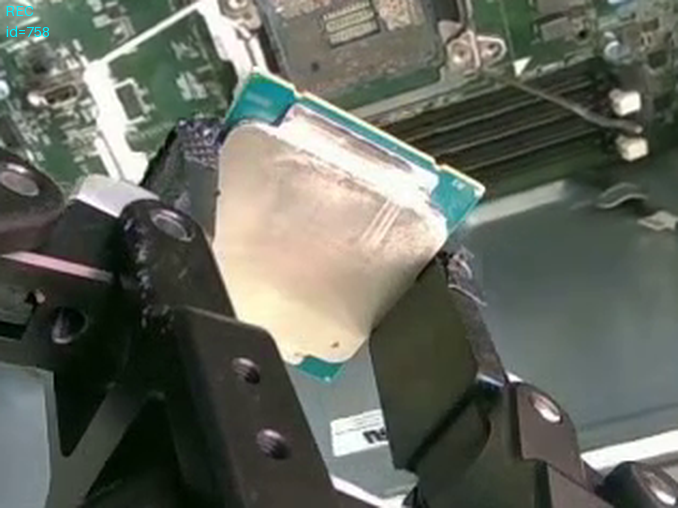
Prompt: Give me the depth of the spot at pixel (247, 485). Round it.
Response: 7 cm

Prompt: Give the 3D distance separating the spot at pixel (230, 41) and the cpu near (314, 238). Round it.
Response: 18 cm

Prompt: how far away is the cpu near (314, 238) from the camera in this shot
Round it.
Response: 15 cm

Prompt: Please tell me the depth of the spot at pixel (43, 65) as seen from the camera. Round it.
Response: 31 cm

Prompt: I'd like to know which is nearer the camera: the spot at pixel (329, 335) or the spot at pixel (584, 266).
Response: The spot at pixel (329, 335)

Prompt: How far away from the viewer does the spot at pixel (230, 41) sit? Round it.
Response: 30 cm

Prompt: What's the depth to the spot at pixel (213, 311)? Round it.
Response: 10 cm

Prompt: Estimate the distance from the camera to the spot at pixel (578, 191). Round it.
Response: 35 cm

